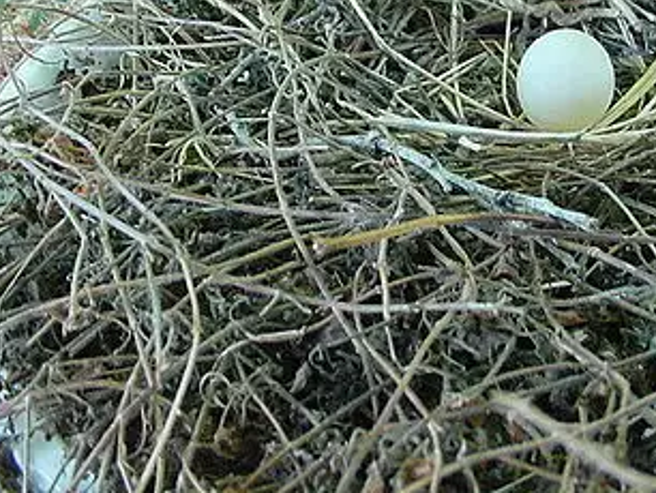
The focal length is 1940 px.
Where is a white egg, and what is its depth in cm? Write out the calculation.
Position in the image: (564, 82)
Opposite edges: (554, 129), (577, 31)
Span in the image = √((577 - 554)² + (129 - 31)²) = 101 px
Physical span ≈ 2.4 cm
Depth = focal length × physical span / span in the image = 1940 × 2.4 / 101 = 46.1 cm
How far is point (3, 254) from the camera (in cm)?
43.3
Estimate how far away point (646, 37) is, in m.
0.492
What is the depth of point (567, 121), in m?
0.463
